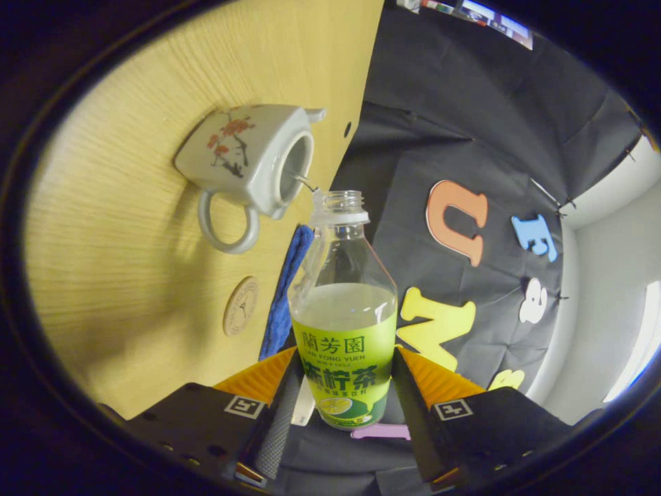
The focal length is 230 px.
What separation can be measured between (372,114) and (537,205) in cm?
107.4

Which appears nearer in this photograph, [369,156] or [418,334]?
[418,334]

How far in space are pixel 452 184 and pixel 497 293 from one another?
1.766 ft

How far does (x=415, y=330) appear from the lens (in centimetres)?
62.5

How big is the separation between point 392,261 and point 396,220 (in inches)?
6.20

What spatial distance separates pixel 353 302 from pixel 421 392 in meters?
0.06

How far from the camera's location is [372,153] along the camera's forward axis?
0.75m

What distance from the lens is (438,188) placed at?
75.9 centimetres

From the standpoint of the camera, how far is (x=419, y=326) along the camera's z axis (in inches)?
24.77

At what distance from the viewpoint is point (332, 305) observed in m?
0.10

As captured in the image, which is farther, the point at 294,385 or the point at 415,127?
the point at 415,127

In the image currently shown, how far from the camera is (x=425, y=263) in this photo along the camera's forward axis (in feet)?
2.25

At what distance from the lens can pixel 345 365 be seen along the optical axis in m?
0.10

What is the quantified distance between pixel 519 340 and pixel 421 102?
1294 mm

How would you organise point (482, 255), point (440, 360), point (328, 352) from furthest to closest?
point (482, 255), point (440, 360), point (328, 352)

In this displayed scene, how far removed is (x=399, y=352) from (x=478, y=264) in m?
0.79

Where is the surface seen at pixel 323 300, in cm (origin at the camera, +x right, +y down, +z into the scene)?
(-0.4, 2.9, 10.5)

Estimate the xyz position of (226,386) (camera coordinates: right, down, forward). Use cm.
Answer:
(-5.4, 7.7, 8.1)

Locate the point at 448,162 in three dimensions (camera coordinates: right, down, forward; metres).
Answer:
(0.490, -0.416, 0.779)

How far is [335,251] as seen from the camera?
0.11 metres

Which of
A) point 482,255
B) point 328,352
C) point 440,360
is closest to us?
point 328,352

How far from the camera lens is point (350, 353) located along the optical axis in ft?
0.33
